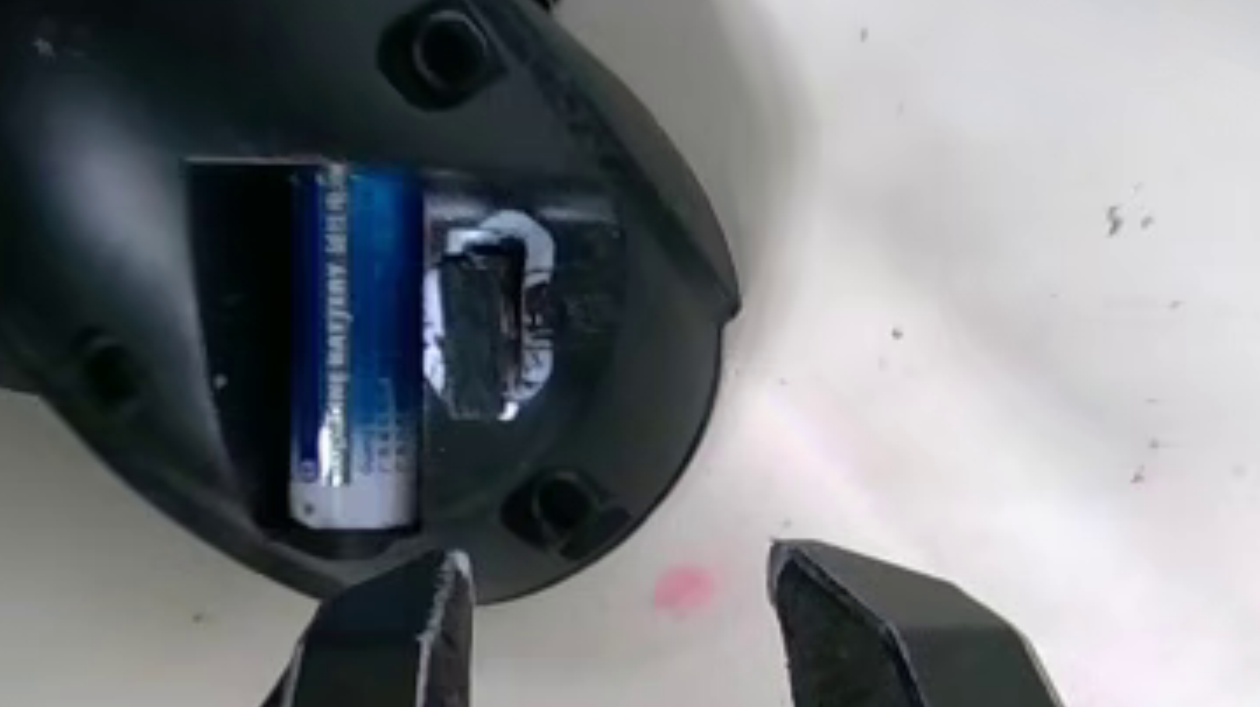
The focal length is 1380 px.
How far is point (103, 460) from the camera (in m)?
0.136
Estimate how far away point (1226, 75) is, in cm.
12.4
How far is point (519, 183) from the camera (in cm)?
11.9
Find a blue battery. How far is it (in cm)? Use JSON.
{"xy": [358, 341], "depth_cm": 12.3}
